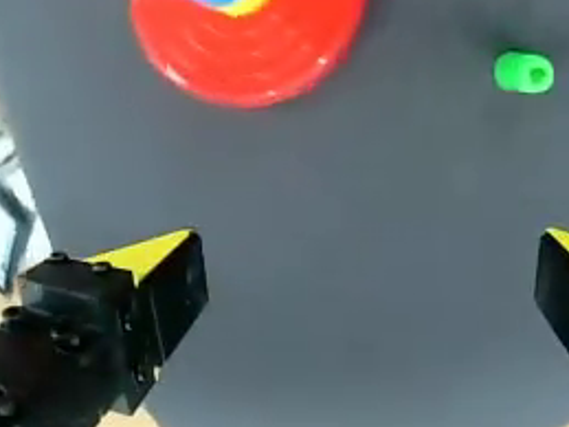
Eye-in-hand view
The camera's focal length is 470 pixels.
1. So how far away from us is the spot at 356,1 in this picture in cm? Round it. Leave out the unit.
28
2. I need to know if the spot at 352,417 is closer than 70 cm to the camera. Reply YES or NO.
YES
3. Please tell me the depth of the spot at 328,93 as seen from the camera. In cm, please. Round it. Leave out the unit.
32
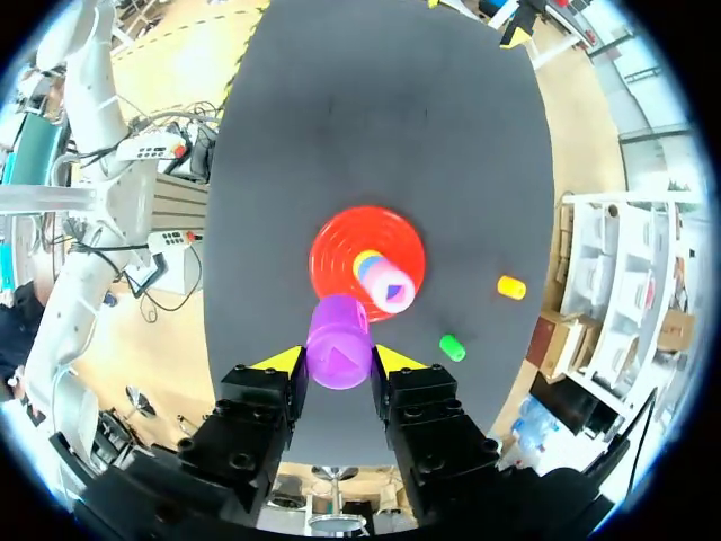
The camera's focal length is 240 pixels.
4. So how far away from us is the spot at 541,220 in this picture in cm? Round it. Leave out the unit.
35
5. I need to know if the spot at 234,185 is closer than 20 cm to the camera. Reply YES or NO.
NO
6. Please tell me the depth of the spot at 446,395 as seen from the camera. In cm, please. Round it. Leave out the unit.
8
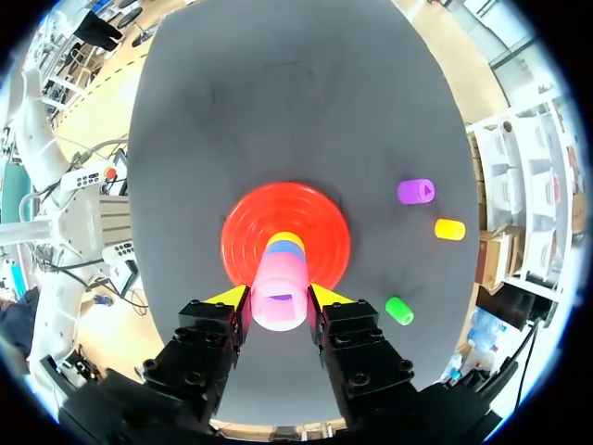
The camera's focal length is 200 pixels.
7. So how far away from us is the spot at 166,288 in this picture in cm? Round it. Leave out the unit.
28
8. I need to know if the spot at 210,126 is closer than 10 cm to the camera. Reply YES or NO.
NO
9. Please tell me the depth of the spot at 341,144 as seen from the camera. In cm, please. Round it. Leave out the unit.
25
